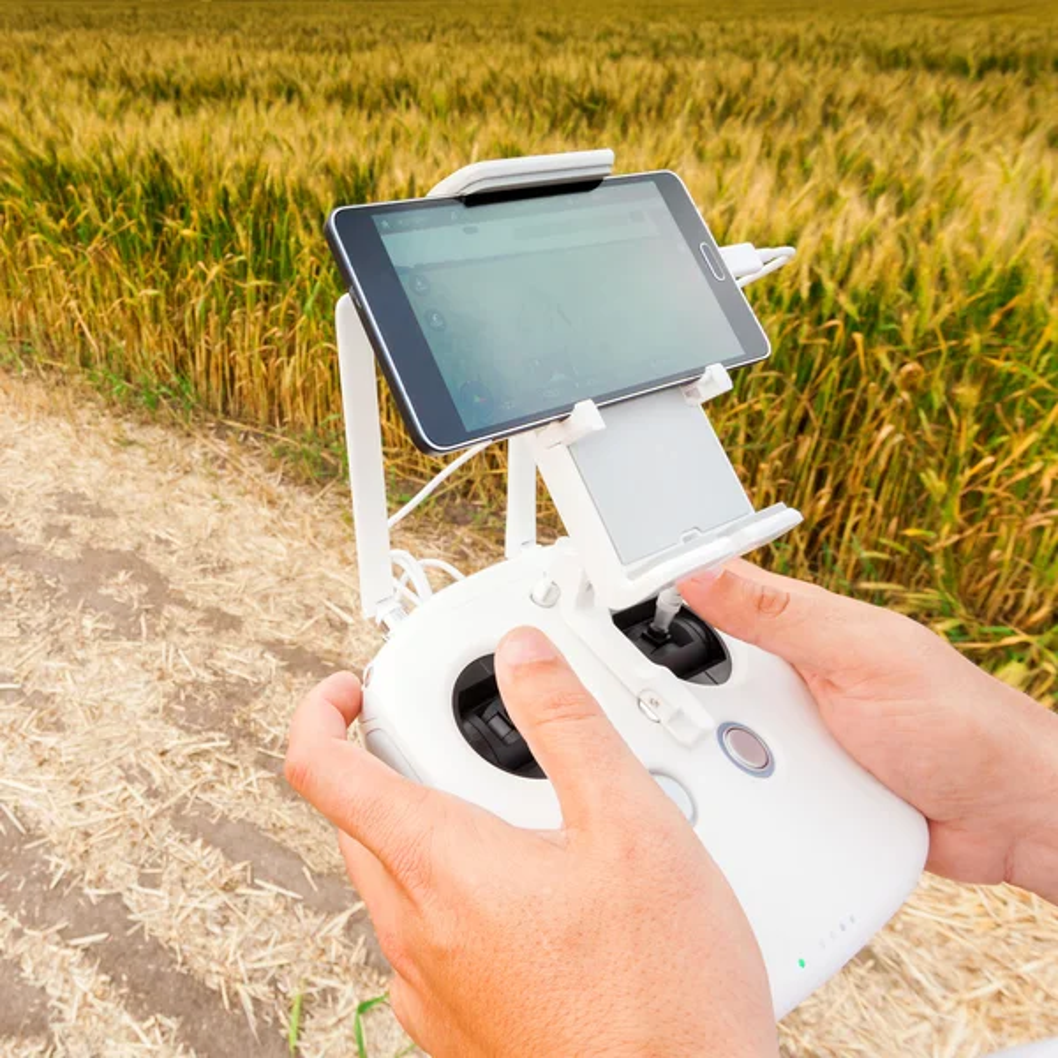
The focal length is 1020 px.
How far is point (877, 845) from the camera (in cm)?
30.4
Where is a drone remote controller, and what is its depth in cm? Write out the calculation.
Pixel: (633, 653)
Edge pixels: (344, 300), (859, 949)
Size in the image = sqrt((859 - 344)**2 + (949 - 300)**2) = 829 px
Physical size ~ 25.2 cm
Distance from the camera = focal length * physical size / size in the image = 1020 * 25.2 / 829 = 31.0 cm
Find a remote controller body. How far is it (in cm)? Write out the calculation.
Pixel: (725, 778)
Edge pixels: (397, 625), (910, 889)
Size in the image = sqrt((910 - 397)**2 + (889 - 625)**2) = 577 px
Physical size ~ 17.5 cm
Distance from the camera = focal length * physical size / size in the image = 1020 * 17.5 / 577 = 30.9 cm
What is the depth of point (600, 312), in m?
0.313
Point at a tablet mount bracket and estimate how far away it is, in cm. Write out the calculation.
Pixel: (589, 473)
Edge pixels: (431, 193), (711, 727)
Size in the image = sqrt((711 - 431)**2 + (727 - 193)**2) = 603 px
Physical size ~ 18.1 cm
Distance from the camera = focal length * physical size / size in the image = 1020 * 18.1 / 603 = 30.6 cm
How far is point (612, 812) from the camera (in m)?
0.246
